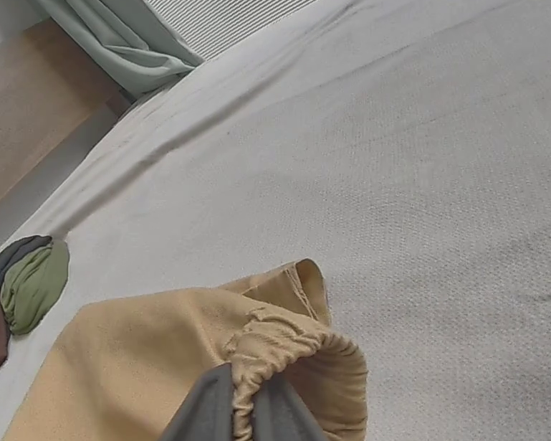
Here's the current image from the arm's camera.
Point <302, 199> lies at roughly 0.269 metres from the camera.
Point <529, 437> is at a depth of 0.099 metres.
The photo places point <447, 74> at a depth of 0.273 metres.
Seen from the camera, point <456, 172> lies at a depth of 0.200 metres.
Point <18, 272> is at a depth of 0.423 metres.
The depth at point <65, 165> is 1.057 metres.
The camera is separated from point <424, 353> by 0.142 metres.
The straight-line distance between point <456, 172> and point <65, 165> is 1.157 metres.
